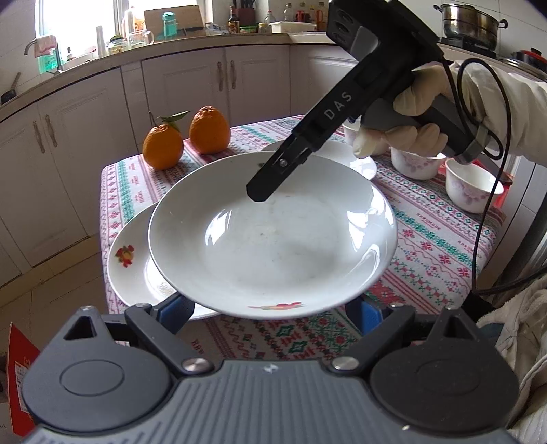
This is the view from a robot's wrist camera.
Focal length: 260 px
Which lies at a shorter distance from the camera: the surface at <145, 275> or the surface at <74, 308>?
The surface at <145, 275>

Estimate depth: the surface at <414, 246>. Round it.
26 centimeters

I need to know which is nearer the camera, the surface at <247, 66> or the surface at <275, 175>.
The surface at <275, 175>

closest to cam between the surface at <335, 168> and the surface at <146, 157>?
The surface at <335, 168>

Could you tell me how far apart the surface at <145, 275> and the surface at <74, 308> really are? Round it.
97 centimeters

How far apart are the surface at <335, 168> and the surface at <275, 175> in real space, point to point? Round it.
7 centimeters

